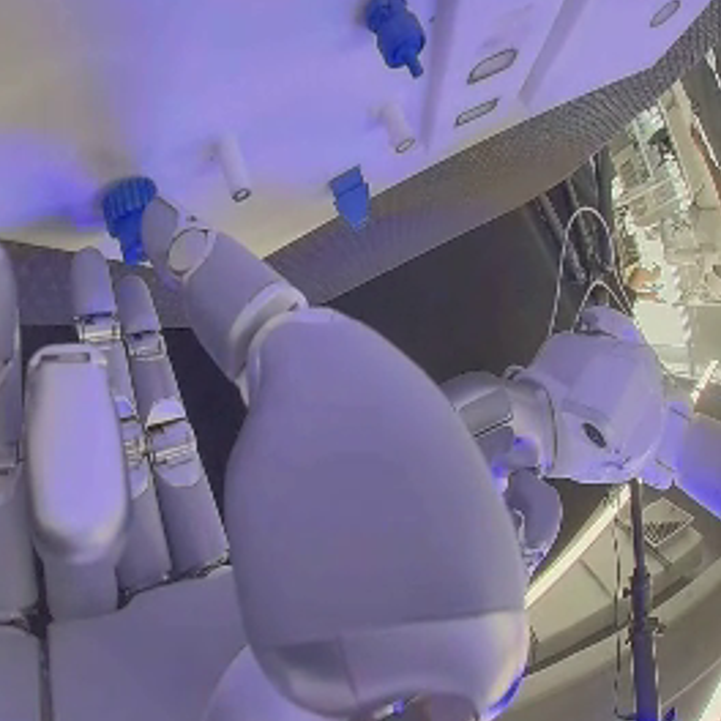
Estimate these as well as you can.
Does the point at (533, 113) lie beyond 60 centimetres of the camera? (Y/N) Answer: N.
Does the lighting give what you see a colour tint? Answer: Yes, much of the picture has a purple-blue tint.
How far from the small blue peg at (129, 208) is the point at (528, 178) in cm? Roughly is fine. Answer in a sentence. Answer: The direct distance between the point at (528, 178) and the small blue peg at (129, 208) works out to 48 centimetres.
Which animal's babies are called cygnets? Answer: The swan
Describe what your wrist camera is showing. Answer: A pale robot hand with jointed fingers reaches toward a light-coloured panel holding blue pieces and white pegs, with another robot hand and a cluttered room in the background.
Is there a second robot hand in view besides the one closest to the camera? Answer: Yes, another robot hand is visible on the right.
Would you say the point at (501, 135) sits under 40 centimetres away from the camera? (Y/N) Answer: Y.
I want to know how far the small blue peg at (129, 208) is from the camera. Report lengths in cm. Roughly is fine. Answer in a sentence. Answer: The small blue peg at (129, 208) has a depth from the camera of 11 centimetres.
